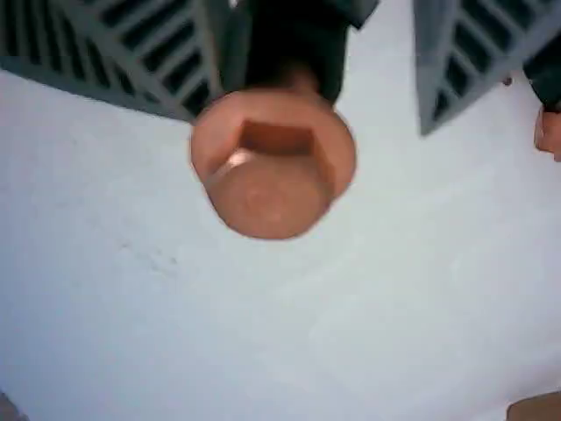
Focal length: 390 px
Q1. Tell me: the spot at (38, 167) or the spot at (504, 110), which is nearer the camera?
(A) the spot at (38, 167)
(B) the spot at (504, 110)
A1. A

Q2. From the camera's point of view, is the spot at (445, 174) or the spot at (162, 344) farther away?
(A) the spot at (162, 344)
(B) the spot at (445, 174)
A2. B

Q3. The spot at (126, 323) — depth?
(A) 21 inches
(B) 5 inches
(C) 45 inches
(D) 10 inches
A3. D

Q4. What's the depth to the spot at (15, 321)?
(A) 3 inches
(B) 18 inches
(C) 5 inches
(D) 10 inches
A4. D

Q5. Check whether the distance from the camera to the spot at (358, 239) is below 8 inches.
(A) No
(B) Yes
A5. A

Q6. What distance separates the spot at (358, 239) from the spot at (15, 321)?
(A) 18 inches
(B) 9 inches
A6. B

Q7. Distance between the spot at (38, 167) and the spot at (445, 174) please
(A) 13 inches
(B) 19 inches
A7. A

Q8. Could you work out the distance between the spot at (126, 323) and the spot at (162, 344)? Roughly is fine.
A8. 1 inch

